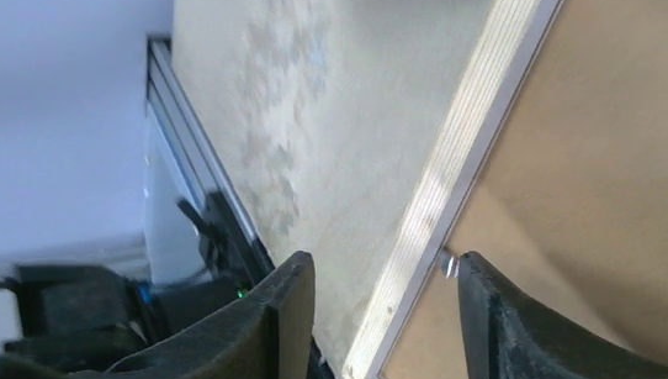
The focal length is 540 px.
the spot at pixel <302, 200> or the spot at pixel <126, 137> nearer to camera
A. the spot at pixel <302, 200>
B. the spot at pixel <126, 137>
A.
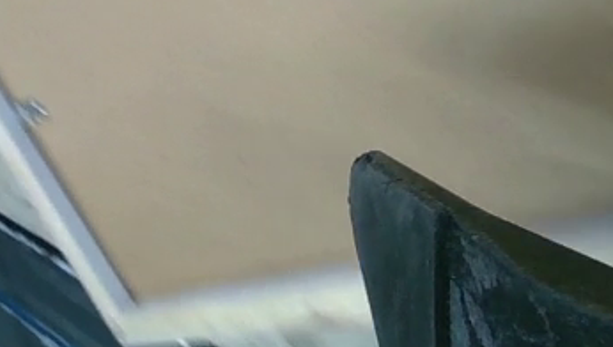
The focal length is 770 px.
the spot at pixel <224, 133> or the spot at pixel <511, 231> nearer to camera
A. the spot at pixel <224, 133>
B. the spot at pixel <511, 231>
B.
